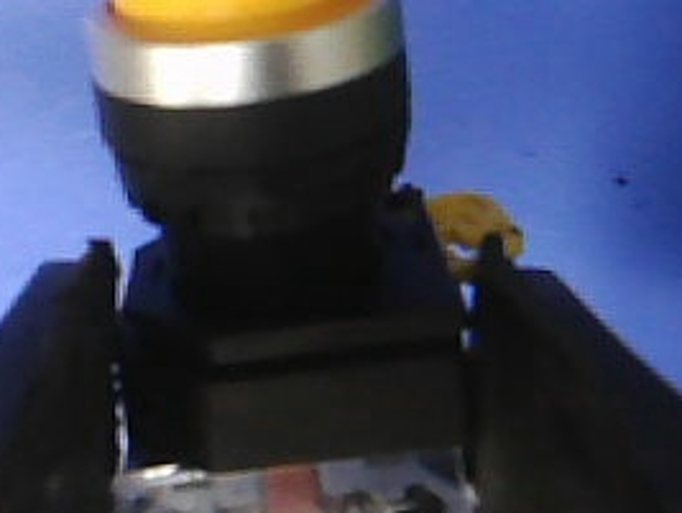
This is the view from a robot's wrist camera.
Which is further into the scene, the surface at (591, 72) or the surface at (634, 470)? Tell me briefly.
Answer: The surface at (591, 72) is deeper.
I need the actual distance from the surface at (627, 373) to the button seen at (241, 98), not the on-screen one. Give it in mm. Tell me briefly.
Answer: About 36 millimetres apart.
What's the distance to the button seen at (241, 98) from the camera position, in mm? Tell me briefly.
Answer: The camera is 99 millimetres from the button seen at (241, 98).
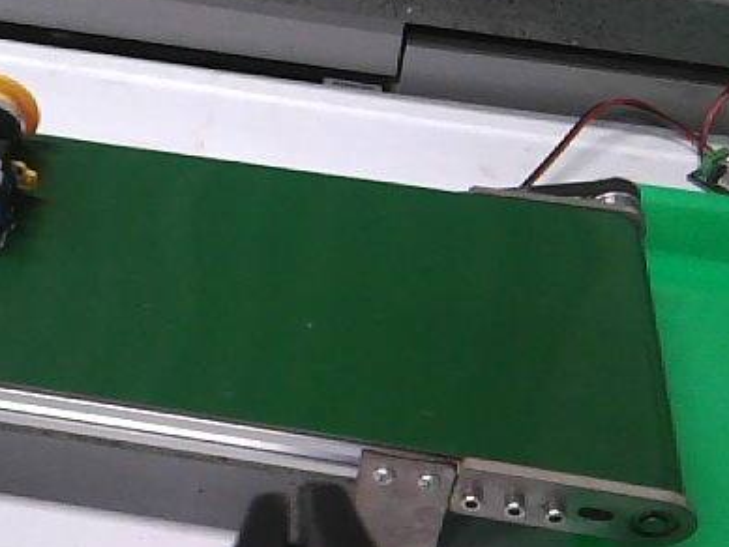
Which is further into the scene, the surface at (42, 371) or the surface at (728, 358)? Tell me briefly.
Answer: The surface at (728, 358) is deeper.
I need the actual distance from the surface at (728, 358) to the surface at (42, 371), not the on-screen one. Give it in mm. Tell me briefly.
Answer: About 311 millimetres apart.
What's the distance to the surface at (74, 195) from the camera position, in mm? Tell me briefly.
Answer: The camera is 393 millimetres from the surface at (74, 195).
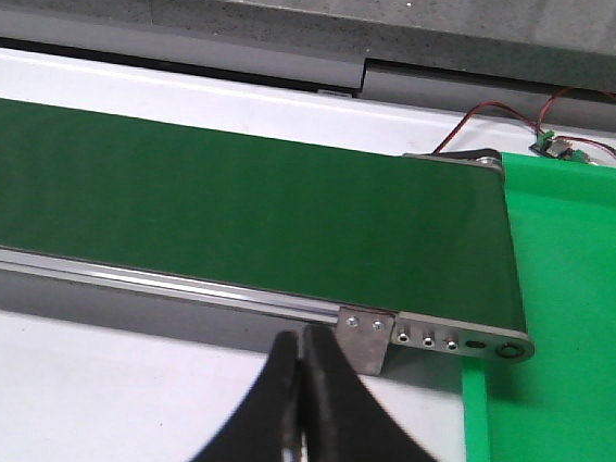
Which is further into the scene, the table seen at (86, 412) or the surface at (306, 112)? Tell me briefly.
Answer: The surface at (306, 112) is deeper.
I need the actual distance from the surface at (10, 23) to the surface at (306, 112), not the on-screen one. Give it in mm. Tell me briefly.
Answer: About 327 millimetres apart.
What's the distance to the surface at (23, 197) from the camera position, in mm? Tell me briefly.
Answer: The camera is 365 millimetres from the surface at (23, 197).
